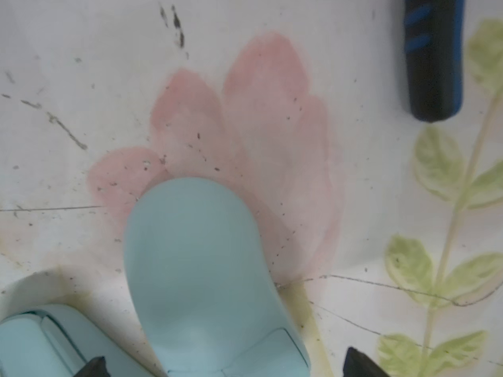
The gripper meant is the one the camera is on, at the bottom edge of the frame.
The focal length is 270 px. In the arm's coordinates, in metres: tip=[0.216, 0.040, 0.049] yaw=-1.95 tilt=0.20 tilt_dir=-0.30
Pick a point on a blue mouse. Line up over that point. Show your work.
Blue mouse: at (222, 336)
Spot straight below the gripper: (226, 365)
Offset right in the image ~ -0.001 m
Offset up in the image ~ 0.011 m
Image right, in the arm's axes = (cos(yaw), sin(yaw)) = (cos(-1.95), sin(-1.95)) = (-0.370, -0.929)
Image up, in the arm's axes = (-sin(yaw), cos(yaw)) = (0.929, -0.370)
Move = offset right * image right + offset up * image up = -0.001 * (-0.370, -0.929) + 0.011 * (0.929, -0.370) = (0.011, -0.003) m
New position = tip + move = (0.216, 0.040) + (0.011, -0.003) = (0.227, 0.037) m
Distance to move = sqrt(0.011**2 + (-0.003)**2) = 0.011 m
Lined up before moving (within 0.02 m)? 0.011 < 0.02, so yes
